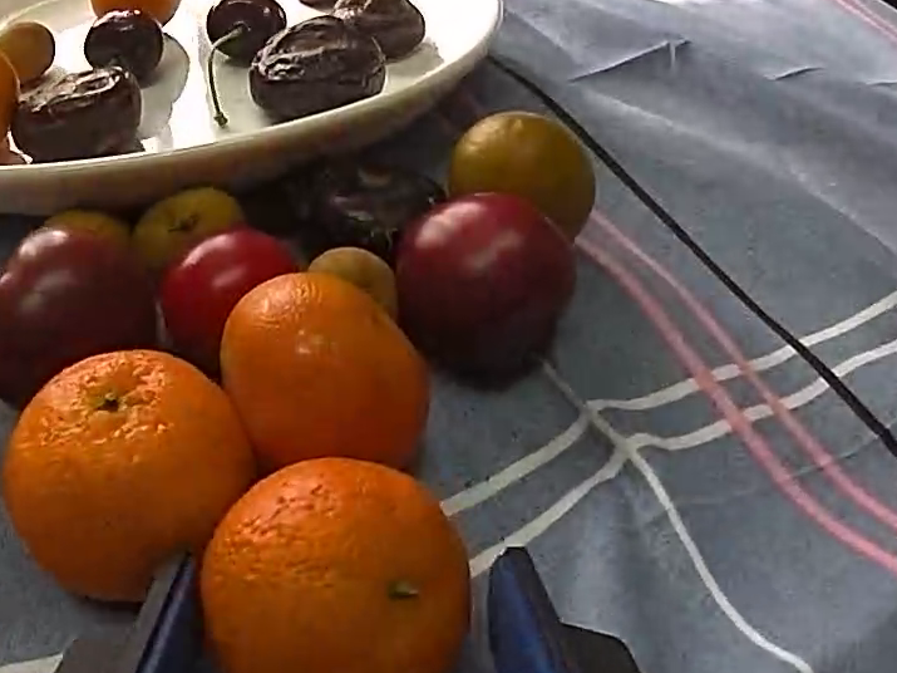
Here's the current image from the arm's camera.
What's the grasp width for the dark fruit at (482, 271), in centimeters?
roughly 3.8 centimeters
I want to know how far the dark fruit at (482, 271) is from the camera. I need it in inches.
Approximately 6.3 inches.
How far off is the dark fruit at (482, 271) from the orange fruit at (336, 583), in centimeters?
Around 8.0 centimeters.
